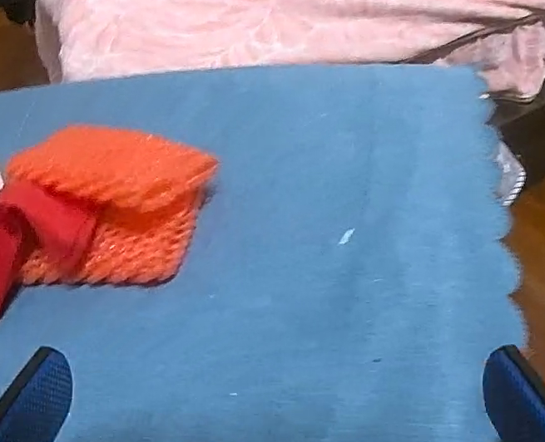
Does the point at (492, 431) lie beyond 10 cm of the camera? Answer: Yes.
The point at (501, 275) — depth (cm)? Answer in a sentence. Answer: The depth of the point at (501, 275) is 24 cm.
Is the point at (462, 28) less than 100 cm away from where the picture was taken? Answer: Yes.
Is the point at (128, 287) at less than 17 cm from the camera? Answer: No.
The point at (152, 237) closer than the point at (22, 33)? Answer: Yes.
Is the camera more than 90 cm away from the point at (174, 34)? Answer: No.
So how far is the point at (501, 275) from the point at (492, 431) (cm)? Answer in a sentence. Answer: The 3D distance between the point at (501, 275) and the point at (492, 431) comes to 9 cm.
